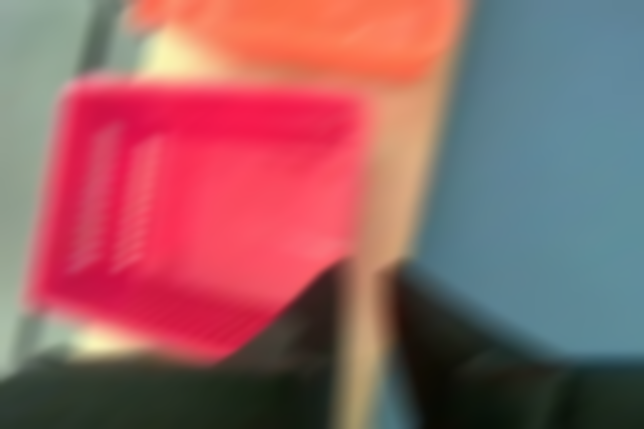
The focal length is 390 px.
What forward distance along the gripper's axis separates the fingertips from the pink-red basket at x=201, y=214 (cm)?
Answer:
11.9 cm
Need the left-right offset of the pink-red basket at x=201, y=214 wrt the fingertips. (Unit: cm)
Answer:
left by 8.6 cm
